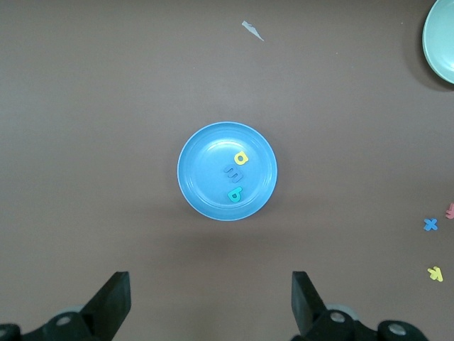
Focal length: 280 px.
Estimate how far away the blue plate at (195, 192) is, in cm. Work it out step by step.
Physical size ≈ 19.9 cm
Opposite edges: (176, 171), (277, 171)
Size in pixels = 277 - 176 = 101 px
Depth = focal length · physical size / size in pixels = 280 · 19.9 / 101 = 55.2 cm
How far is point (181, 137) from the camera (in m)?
0.561
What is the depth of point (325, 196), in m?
0.574
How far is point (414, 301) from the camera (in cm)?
59.8
